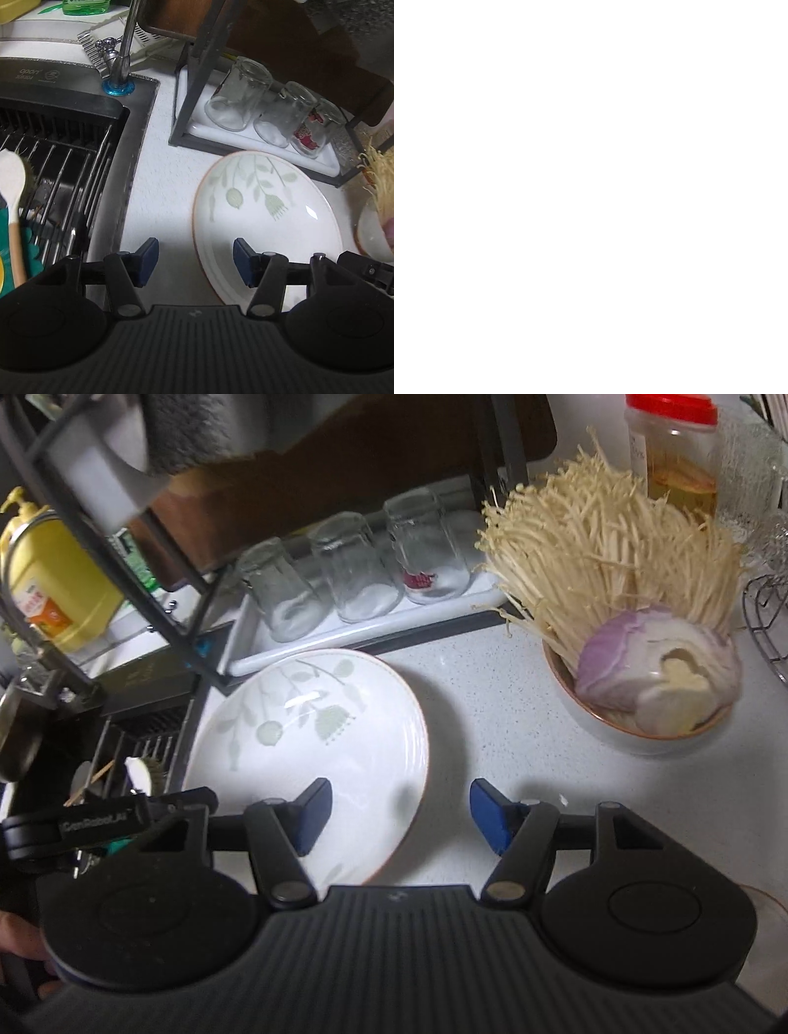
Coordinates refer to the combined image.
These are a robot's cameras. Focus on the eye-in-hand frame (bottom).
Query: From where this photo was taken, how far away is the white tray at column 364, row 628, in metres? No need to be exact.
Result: about 0.29 metres
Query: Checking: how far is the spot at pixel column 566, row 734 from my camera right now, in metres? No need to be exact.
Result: about 0.21 metres
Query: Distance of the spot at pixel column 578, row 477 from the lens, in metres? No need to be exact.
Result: about 0.16 metres
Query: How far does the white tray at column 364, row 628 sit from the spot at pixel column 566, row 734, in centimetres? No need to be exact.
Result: about 17 centimetres
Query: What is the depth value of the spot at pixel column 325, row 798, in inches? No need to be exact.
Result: about 5 inches
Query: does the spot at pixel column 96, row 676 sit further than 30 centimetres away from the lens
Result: yes
